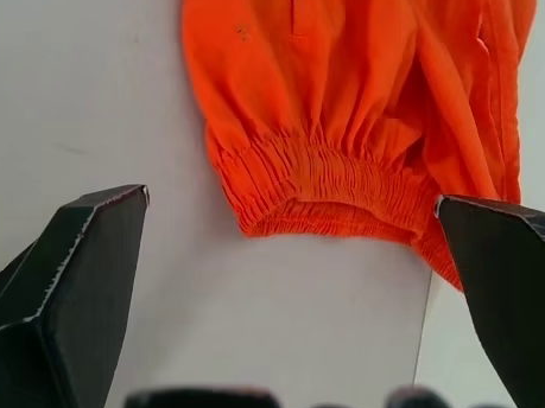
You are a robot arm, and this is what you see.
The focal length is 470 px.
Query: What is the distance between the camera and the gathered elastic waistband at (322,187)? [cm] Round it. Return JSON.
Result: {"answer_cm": 19}
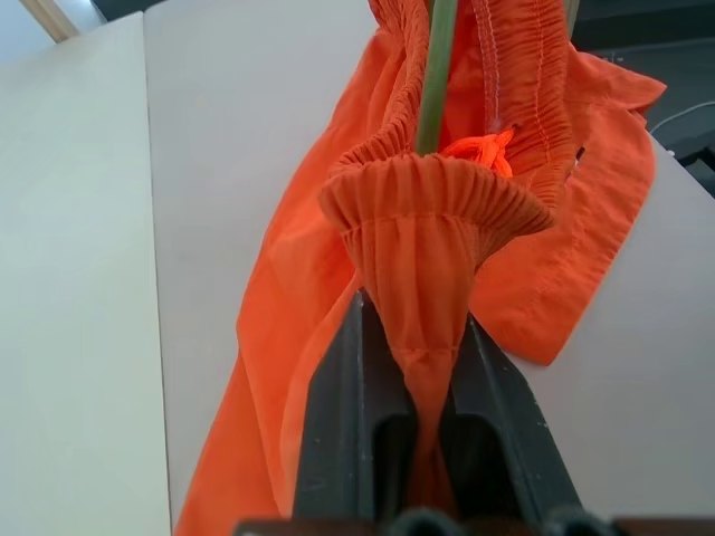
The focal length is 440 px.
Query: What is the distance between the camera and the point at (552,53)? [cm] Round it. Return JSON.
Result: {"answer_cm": 11}
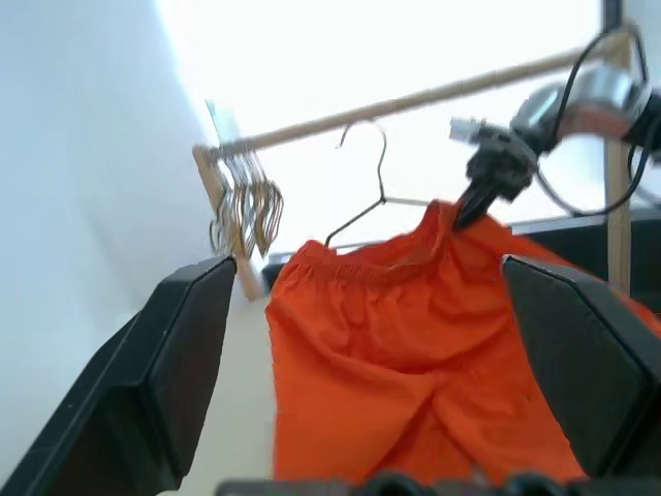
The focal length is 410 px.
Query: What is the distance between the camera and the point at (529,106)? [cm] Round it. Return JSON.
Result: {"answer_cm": 44}
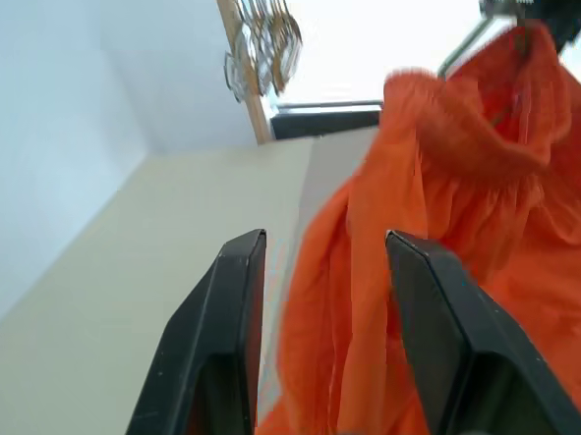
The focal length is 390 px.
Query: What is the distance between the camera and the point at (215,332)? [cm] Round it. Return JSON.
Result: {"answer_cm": 6}
